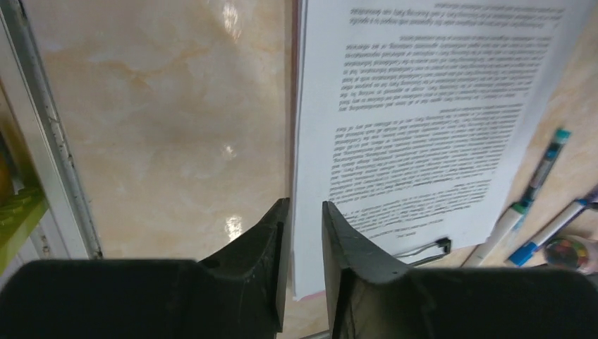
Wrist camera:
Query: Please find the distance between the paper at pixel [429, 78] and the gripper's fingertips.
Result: roughly 12.2 cm
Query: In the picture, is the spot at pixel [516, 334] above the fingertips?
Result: no
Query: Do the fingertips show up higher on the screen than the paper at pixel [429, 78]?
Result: no
